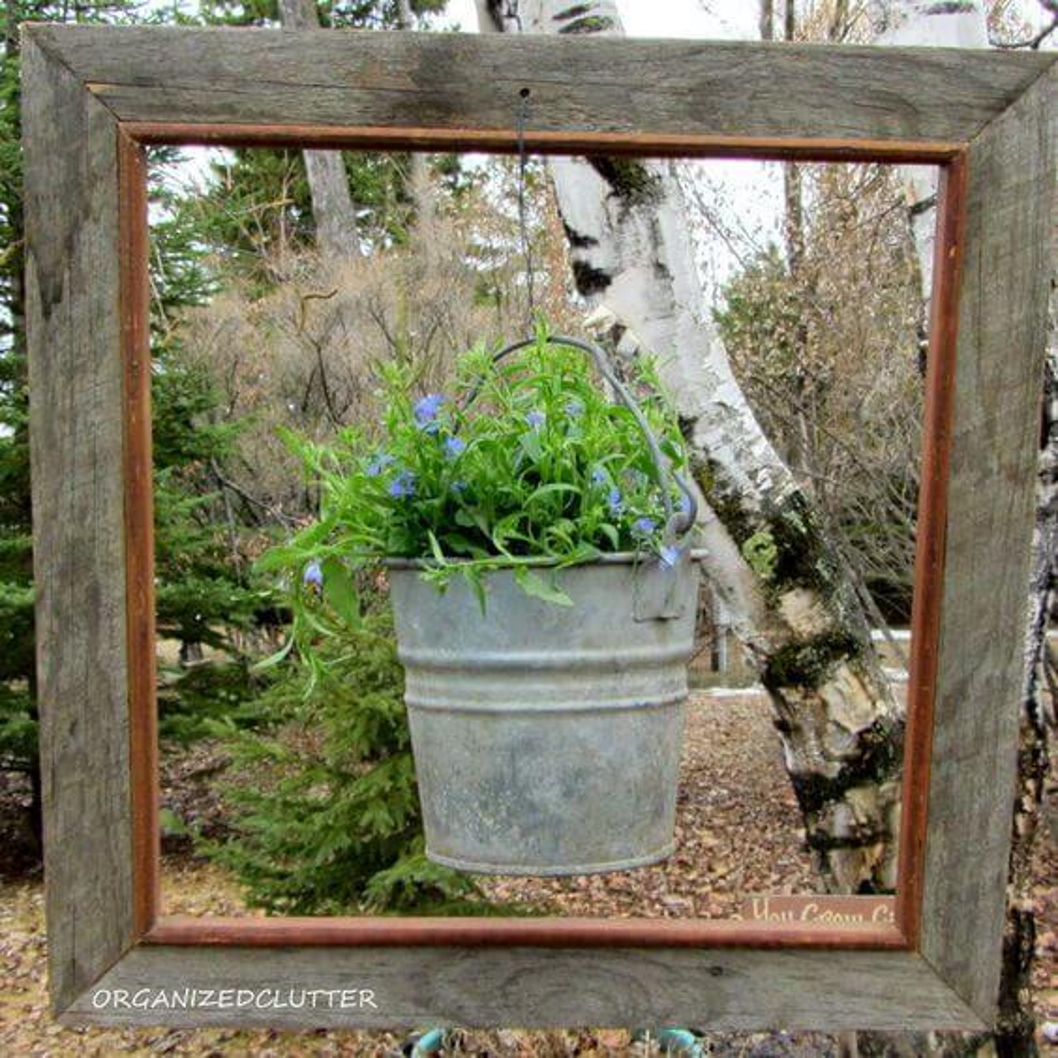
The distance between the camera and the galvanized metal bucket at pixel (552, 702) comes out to 141 centimetres.
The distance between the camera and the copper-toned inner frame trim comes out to 149 centimetres.
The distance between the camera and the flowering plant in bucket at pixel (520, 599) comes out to 140 centimetres.
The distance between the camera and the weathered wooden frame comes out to 144 centimetres.
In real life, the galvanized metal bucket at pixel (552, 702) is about 40 centimetres long.
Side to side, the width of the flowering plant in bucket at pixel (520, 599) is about 33 centimetres.
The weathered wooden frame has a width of 82 centimetres.
